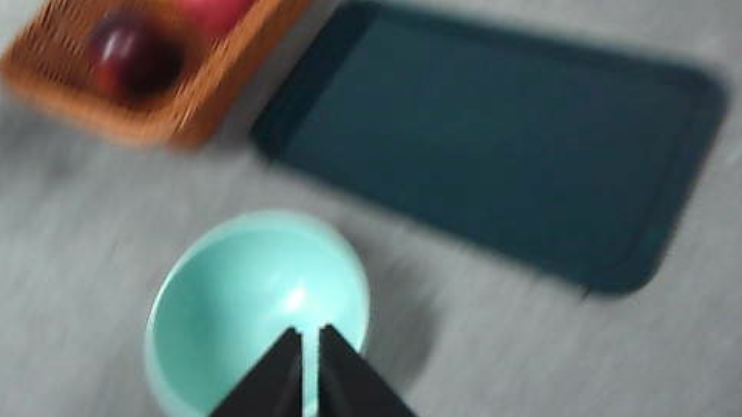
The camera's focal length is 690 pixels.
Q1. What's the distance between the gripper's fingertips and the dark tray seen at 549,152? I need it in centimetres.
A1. 32.8cm

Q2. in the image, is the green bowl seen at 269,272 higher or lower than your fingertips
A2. higher

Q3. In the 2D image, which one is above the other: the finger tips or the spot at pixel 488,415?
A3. the finger tips

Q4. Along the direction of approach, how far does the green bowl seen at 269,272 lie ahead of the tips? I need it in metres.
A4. 0.258m

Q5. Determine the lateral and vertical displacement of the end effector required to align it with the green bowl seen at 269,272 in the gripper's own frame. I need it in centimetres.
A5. 2.3cm to the left, 12.6cm down

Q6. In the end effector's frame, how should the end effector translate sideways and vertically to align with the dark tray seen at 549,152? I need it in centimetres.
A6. 14.4cm to the right, 6.1cm down

